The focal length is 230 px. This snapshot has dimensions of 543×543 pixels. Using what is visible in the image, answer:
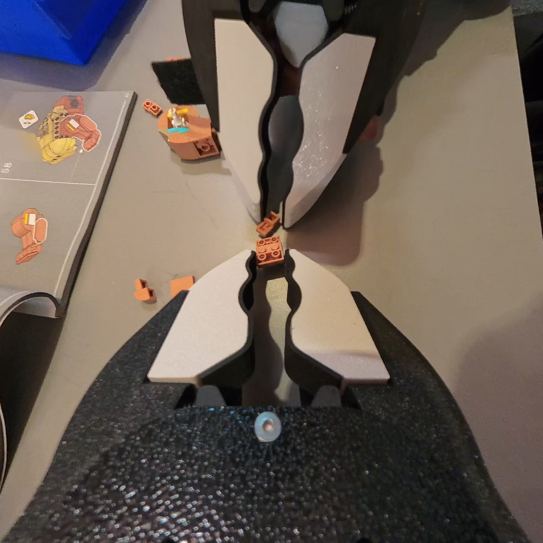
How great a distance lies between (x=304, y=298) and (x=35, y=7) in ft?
0.962

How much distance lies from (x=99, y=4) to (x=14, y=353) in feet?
0.999

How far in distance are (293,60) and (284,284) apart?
12.1 centimetres

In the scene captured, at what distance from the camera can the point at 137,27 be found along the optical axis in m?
0.224

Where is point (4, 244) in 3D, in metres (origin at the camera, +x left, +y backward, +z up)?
(0.204, -0.174, 0.020)

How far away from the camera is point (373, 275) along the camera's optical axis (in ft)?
0.466

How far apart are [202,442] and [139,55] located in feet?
1.020

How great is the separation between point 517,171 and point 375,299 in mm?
126

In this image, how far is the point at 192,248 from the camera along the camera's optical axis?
0.527ft

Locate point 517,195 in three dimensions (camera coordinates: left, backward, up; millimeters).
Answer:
(-155, -143, 48)

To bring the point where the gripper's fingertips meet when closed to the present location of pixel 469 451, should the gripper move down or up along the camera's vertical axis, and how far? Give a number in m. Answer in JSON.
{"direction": "down", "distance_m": 0.049}

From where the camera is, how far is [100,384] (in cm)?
6.0

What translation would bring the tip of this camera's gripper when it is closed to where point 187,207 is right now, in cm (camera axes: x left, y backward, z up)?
(6.2, -2.6, 3.7)

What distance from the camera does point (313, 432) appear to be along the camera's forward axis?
0.158 feet

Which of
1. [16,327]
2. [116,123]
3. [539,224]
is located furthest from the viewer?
[116,123]

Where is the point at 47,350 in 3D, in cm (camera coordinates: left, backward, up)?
(15.2, -15.4, -5.3)

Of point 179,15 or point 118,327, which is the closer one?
point 118,327

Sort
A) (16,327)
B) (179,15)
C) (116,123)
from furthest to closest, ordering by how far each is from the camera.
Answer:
(179,15), (116,123), (16,327)

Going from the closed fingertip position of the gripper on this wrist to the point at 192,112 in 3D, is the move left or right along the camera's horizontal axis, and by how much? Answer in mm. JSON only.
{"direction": "left", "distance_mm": 58}

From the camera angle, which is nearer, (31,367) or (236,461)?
(236,461)

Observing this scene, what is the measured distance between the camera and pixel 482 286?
0.133 metres

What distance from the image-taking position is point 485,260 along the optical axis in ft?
0.447

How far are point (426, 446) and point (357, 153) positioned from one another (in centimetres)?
17.0

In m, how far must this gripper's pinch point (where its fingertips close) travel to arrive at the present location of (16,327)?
0.186

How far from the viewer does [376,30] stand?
86 millimetres

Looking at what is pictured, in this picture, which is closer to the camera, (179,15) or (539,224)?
(539,224)

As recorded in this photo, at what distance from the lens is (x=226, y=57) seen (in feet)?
0.329
